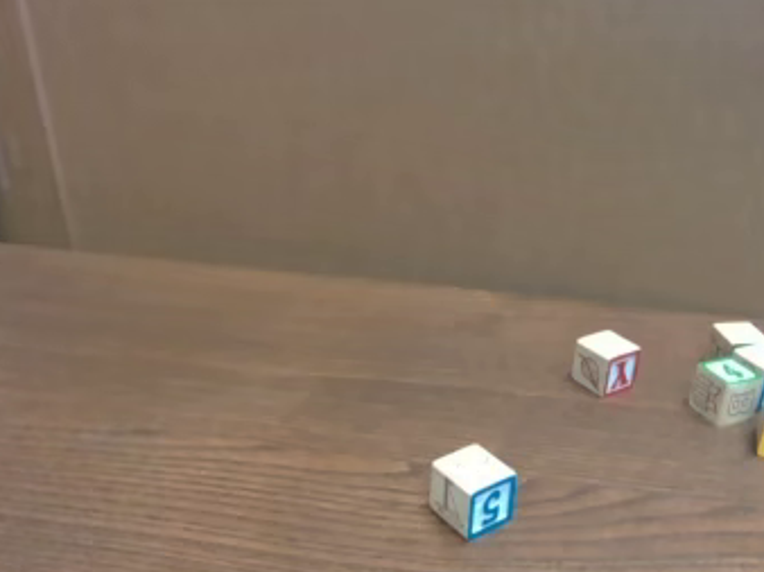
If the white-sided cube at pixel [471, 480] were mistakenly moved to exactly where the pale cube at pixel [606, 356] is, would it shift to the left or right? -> right
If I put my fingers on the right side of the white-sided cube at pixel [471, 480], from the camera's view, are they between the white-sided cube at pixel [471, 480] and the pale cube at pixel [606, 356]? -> yes
